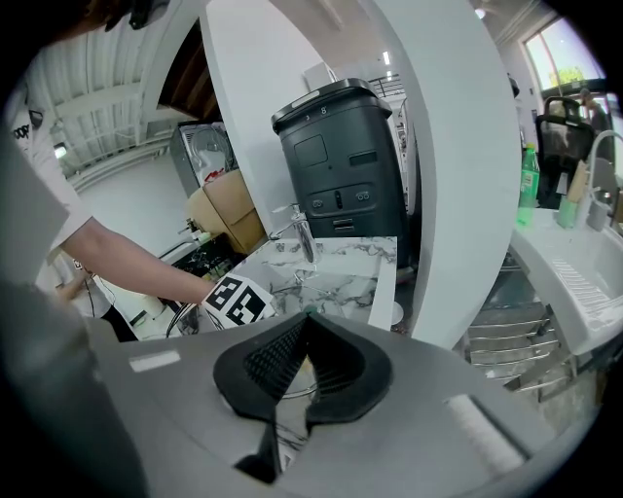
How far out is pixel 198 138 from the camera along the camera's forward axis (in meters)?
1.11

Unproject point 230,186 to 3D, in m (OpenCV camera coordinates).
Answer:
(-0.459, -0.329, 0.746)

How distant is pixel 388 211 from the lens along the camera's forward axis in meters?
0.62

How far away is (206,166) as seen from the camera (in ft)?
4.07

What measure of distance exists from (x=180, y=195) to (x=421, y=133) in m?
3.47

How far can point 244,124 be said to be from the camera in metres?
0.66

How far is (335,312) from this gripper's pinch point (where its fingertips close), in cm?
33.5

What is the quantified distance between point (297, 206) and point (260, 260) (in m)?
0.26

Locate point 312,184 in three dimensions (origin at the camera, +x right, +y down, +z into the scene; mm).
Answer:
(11, -299, 707)

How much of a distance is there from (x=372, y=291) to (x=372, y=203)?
1.447 ft

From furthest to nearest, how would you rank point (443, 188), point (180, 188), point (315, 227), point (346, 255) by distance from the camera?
point (180, 188), point (315, 227), point (346, 255), point (443, 188)

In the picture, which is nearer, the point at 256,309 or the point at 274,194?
the point at 256,309

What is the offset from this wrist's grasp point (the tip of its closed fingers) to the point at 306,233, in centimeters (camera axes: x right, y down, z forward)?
(-0.5, -7.9, 27.8)

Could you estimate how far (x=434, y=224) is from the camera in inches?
11.17

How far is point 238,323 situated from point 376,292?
0.21 metres

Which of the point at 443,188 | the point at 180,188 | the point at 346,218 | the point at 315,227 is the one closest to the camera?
the point at 443,188

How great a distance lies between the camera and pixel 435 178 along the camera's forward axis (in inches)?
9.21

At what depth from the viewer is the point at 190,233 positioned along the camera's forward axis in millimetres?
986

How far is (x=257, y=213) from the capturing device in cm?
92.0

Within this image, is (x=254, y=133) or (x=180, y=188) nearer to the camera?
(x=254, y=133)

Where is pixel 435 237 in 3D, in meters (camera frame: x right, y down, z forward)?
(0.297, -0.014, 0.288)

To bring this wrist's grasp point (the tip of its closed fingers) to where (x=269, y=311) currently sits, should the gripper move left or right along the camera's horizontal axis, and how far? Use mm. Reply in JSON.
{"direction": "left", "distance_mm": 61}

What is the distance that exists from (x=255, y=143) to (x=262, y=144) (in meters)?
0.05

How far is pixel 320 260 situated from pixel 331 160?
1.513 feet

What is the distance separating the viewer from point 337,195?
0.68 metres

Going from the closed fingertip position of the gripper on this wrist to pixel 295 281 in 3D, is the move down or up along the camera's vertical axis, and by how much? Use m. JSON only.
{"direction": "down", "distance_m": 0.068}

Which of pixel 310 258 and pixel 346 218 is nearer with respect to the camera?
pixel 310 258
